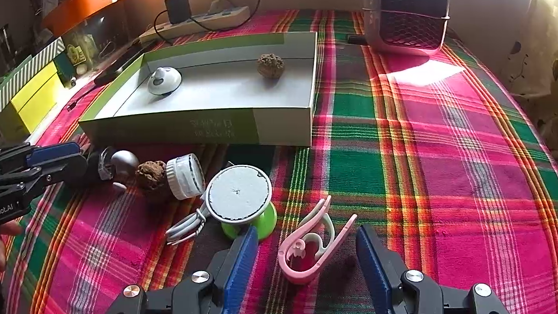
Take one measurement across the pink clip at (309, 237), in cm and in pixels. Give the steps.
True size ≈ 2.1 cm
Endpoints: (297, 228), (331, 254)
Apparent size = sqrt((331 - 297)^2 + (254 - 228)^2) = 43 px
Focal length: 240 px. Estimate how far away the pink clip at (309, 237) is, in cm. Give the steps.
Depth = focal length * true size / apparent size = 240 * 2.1 / 43 = 11.7 cm
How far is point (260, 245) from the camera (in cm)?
12.9
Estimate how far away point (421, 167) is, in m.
0.161
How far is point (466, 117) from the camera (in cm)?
20.0
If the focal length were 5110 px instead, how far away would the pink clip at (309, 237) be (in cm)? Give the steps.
Depth = focal length * true size / apparent size = 5110 * 2.1 / 43 = 249.6 cm
